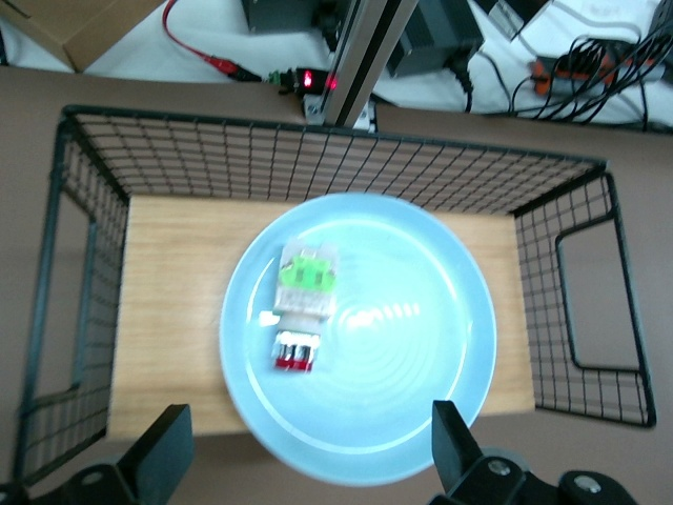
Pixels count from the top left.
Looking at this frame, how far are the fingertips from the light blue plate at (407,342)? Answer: 13.4cm
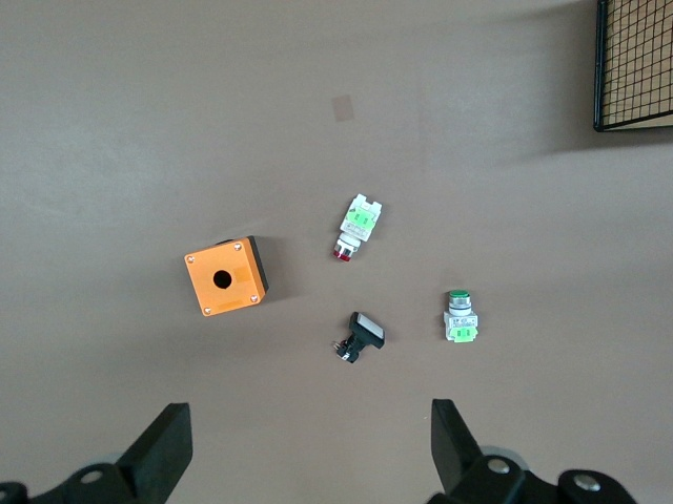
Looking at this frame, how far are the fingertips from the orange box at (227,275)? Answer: 34.6cm
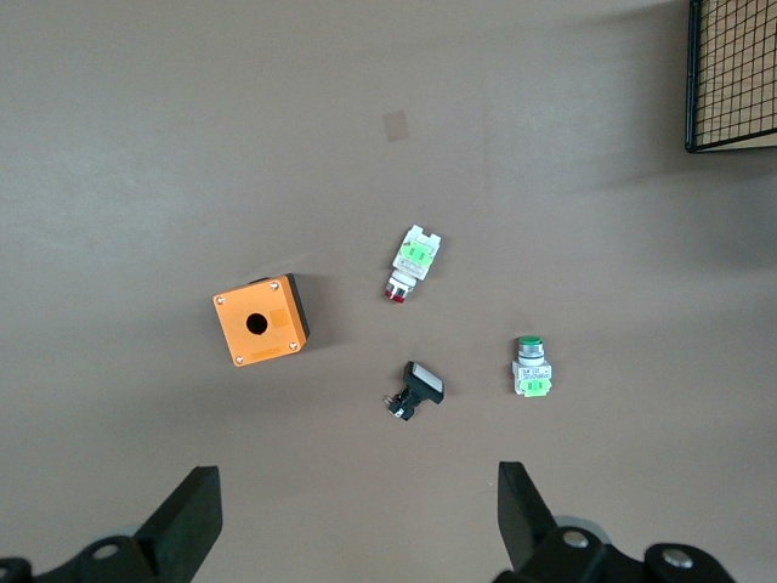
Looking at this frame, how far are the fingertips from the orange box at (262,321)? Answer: 34.6cm
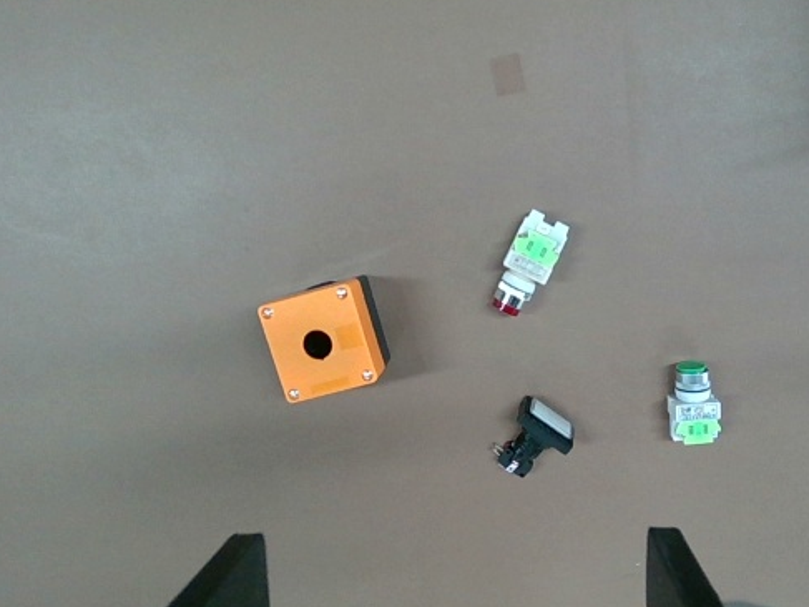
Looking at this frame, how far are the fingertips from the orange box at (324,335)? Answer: 35.0cm
